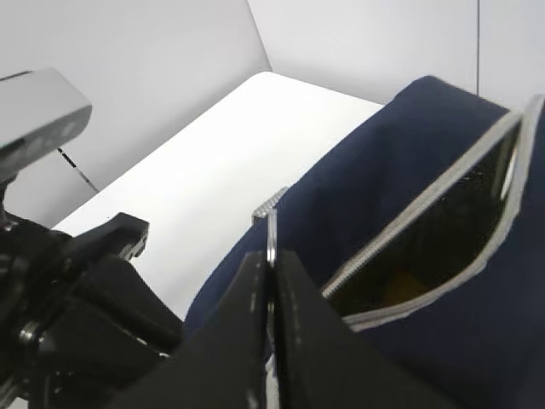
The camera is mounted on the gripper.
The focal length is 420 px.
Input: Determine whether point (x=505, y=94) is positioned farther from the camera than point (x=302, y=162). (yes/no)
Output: no
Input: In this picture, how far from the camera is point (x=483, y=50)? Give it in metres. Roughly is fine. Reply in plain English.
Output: The z-distance from the camera to point (x=483, y=50) is 0.46 metres.
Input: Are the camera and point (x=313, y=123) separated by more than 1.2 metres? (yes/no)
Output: no
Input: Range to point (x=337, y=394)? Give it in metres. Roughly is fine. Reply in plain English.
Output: From where the picture was taken, point (x=337, y=394) is about 0.06 metres away.
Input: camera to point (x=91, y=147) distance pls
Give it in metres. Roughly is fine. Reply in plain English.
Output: The z-distance from the camera to point (x=91, y=147) is 0.68 metres.
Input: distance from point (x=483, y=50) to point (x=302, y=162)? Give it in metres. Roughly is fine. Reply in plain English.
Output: As the crow flies, point (x=483, y=50) to point (x=302, y=162) is 0.24 metres.
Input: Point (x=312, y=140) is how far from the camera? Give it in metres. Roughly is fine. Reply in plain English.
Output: From the viewpoint of this photo, point (x=312, y=140) is 0.59 metres away.
